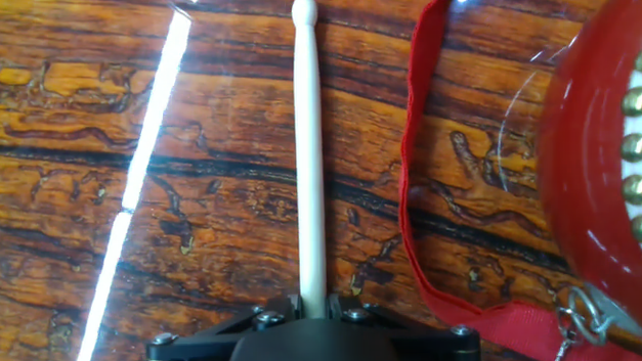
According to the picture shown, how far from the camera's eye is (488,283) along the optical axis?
0.824 feet

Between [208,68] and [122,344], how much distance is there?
177mm

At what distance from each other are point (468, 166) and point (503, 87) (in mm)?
46

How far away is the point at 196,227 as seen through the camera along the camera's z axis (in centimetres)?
27.8

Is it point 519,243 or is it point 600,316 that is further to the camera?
point 519,243

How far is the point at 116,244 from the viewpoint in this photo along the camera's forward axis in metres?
0.29

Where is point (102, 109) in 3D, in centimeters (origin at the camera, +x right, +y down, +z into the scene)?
(-13.5, -4.4, 28.6)

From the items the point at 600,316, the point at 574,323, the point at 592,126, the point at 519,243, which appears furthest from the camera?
the point at 519,243

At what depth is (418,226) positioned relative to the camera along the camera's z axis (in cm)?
25.7

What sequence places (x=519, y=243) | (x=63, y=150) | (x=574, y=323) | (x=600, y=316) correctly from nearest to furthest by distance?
(x=600, y=316) < (x=574, y=323) < (x=519, y=243) < (x=63, y=150)

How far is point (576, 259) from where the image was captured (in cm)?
18.7

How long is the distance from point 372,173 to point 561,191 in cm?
10.3

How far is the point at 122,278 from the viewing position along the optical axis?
286mm

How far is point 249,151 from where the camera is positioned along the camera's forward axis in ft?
0.89

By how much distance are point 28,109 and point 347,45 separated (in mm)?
206

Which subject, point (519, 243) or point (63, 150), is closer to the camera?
point (519, 243)

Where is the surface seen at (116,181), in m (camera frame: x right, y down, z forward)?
(-0.126, 0.001, 0.286)

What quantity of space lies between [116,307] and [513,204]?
0.24 m

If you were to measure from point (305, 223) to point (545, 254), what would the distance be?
0.419 feet

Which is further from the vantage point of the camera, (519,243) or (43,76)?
(43,76)

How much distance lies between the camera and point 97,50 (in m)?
0.29

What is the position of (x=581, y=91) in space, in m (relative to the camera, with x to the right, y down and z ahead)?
(0.095, -0.032, 0.169)

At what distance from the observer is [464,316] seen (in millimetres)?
241
